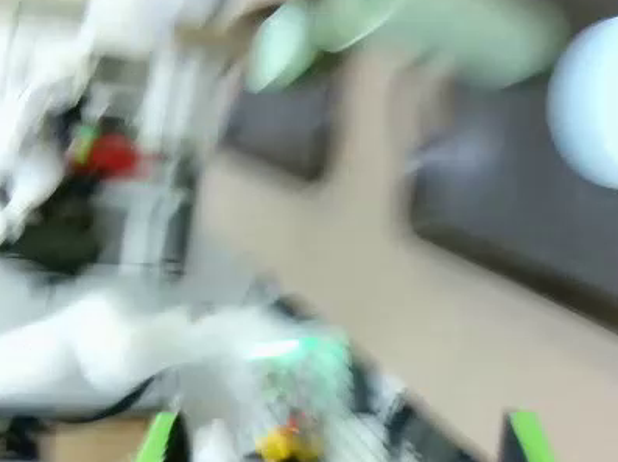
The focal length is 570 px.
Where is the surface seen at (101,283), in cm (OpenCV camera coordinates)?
(-163.1, 40.1, 423.3)

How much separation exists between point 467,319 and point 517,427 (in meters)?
0.39

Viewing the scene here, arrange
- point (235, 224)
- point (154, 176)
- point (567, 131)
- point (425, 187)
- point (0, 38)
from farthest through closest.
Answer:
point (154, 176), point (0, 38), point (235, 224), point (425, 187), point (567, 131)

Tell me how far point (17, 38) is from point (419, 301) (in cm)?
406.6

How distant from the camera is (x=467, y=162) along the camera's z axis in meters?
0.50

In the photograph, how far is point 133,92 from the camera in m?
4.05

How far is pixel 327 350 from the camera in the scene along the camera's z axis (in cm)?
98.1

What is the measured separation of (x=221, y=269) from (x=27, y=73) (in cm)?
210.0

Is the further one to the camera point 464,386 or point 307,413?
point 307,413

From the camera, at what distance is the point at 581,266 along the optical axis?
38.5cm

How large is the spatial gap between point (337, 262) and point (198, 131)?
3.51 metres

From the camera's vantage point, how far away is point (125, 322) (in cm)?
92.7

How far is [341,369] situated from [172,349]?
29.5cm

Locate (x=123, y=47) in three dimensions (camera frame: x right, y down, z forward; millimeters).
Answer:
(-1395, -1385, 3951)

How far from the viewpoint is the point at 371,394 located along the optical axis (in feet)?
2.79

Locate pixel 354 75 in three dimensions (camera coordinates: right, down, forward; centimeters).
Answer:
(5.5, -19.4, 68.4)

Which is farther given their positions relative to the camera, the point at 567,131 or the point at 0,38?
the point at 0,38

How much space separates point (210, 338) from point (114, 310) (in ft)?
0.59

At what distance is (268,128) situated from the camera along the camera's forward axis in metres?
0.90

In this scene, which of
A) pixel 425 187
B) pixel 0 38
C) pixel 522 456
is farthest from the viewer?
pixel 0 38

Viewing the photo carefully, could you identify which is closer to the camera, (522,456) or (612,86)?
(522,456)

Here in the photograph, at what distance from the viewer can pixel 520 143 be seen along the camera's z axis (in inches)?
17.50

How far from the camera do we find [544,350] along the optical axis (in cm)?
41.6
